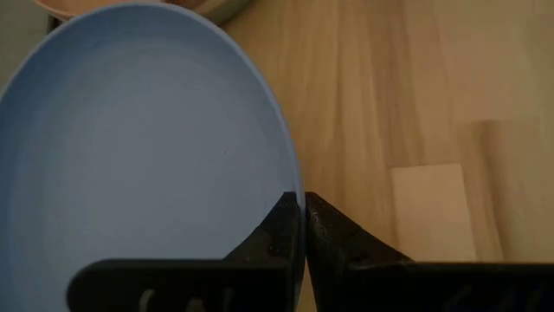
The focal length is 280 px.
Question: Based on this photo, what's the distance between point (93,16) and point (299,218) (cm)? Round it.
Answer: 12 cm

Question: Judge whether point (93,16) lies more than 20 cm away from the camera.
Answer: No

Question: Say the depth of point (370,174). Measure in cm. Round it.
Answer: 17 cm

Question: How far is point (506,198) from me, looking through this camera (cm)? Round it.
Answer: 16 cm

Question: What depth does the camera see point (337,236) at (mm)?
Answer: 70 mm

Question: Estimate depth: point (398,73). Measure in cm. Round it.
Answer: 18 cm

